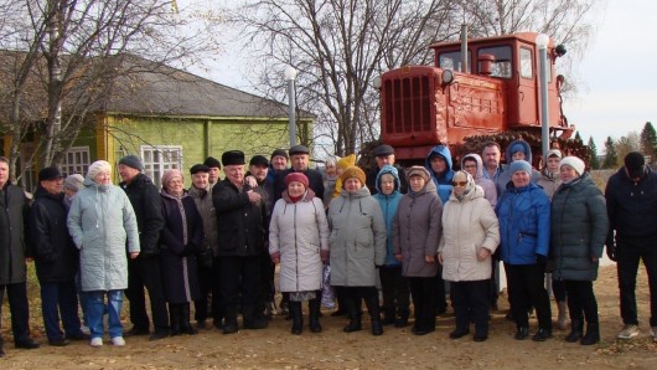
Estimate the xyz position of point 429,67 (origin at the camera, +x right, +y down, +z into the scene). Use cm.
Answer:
(160, -185, 1259)

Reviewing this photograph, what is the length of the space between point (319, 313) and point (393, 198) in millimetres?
1486

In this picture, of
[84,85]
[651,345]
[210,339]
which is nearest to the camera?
[651,345]

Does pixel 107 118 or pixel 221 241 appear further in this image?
pixel 107 118

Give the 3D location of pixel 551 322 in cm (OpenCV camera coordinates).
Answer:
(217, 133, 758)

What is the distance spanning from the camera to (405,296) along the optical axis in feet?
27.6

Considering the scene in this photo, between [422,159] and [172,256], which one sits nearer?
[172,256]

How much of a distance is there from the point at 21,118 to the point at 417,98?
7.31 meters

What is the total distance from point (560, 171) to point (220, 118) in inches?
814

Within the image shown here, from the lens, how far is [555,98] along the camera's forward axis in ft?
49.0

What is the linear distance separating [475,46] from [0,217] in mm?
8980

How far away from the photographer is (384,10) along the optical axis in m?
21.3

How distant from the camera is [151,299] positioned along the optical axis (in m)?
8.44

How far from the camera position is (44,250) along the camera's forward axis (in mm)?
8002

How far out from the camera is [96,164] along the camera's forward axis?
8.16 m

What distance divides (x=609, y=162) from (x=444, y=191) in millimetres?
50219

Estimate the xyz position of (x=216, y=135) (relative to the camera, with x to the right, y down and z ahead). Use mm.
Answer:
(-3779, -1650, 27440)

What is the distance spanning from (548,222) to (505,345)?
1.23 m

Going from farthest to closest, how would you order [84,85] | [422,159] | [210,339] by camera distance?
[84,85]
[422,159]
[210,339]

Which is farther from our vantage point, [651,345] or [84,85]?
[84,85]

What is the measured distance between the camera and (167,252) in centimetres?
837

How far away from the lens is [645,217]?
23.1ft

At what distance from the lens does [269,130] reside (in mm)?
24438
